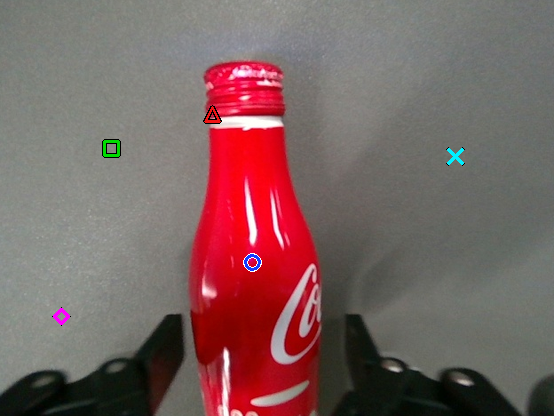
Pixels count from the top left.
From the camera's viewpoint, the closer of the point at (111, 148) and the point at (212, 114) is the point at (212, 114).
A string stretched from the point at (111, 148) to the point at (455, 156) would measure 0.16 m.
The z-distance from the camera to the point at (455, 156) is 0.16 m.
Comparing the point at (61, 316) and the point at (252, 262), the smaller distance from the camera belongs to the point at (252, 262).
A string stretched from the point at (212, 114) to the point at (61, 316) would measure 0.13 m.
